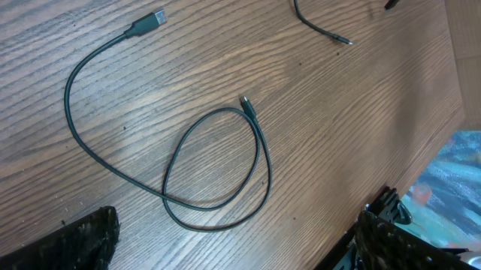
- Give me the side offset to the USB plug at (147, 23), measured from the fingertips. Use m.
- 0.097 m to the left
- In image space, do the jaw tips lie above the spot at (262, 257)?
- yes
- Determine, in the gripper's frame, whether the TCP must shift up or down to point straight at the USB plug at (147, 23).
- up
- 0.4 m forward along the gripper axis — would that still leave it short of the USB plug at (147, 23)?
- no
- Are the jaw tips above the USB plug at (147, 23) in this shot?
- no
